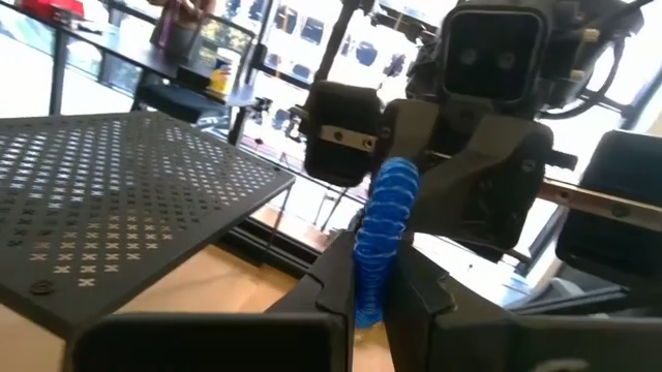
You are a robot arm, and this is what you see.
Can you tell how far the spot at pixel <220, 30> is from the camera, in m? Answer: 2.397
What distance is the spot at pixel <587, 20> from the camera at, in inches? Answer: 7.4
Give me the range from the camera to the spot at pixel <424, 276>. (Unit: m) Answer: 0.073
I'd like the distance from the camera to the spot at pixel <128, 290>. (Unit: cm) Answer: 18.7
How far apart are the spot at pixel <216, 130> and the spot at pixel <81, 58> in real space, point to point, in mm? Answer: 1591
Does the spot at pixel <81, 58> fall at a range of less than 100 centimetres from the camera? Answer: No.
